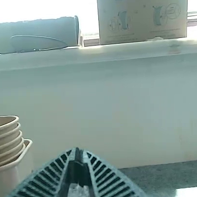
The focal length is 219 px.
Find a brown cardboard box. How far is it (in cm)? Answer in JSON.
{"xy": [142, 16], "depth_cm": 47.2}
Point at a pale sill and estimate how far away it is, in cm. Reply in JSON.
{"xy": [127, 45], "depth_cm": 42.4}
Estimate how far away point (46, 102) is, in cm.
47.4
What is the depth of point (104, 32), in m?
0.489
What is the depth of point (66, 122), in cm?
48.5
